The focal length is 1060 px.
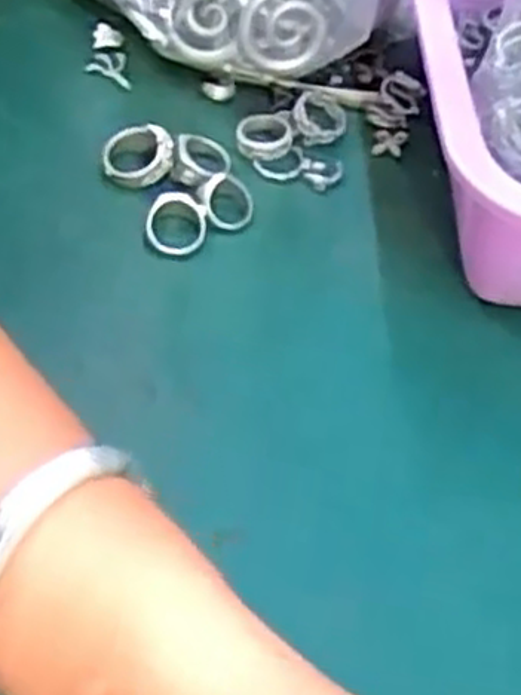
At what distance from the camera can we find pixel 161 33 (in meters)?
0.441

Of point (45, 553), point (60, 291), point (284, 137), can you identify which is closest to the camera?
point (45, 553)

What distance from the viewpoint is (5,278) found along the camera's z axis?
0.387 meters

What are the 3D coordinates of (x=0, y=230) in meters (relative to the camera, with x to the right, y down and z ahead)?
(-0.099, -0.044, 0.397)

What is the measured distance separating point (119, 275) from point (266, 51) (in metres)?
0.122

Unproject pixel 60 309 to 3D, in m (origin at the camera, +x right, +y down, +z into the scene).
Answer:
(-0.073, -0.014, 0.384)

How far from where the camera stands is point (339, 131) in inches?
17.70

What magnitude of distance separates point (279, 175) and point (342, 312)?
0.225 ft

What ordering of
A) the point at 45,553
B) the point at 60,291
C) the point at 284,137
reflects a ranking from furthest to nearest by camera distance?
the point at 284,137 > the point at 60,291 > the point at 45,553

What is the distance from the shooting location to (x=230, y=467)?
36.8 cm

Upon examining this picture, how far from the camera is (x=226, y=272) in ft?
1.327

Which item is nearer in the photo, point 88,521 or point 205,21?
point 88,521

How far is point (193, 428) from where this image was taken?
37.2cm

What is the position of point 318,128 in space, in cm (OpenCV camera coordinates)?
(2.5, -9.4, 44.9)

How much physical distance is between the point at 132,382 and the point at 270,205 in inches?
4.03

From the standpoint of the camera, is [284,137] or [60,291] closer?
[60,291]

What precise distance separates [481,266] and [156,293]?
0.118 metres

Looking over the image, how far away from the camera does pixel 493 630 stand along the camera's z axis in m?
0.347

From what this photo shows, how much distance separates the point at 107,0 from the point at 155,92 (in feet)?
0.165

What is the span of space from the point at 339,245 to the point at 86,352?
110 millimetres

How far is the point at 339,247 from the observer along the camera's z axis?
0.417 m

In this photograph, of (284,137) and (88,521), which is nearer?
(88,521)

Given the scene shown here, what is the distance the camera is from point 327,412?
38.1 centimetres
